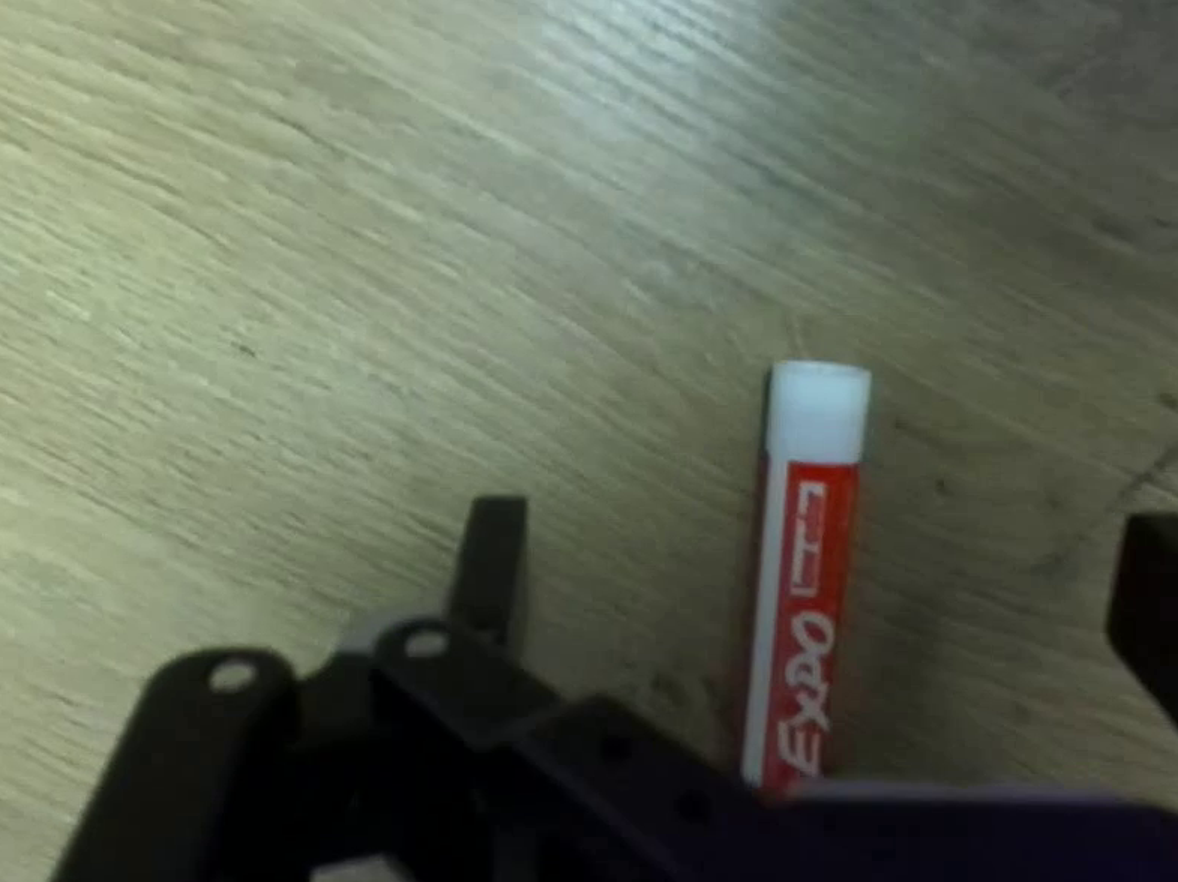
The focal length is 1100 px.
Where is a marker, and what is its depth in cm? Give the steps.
Location: (820, 390)
Edge pixels: (756, 573), (847, 583)
Apparent span = √((847 - 756)² + (583 - 573)²) = 92 px
Actual span ≈ 1.7 cm
Depth = focal length · actual span / apparent span = 1100 · 1.7 / 92 = 20.3 cm
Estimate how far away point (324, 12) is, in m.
0.212
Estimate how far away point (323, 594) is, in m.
0.230
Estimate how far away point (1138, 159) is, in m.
0.209
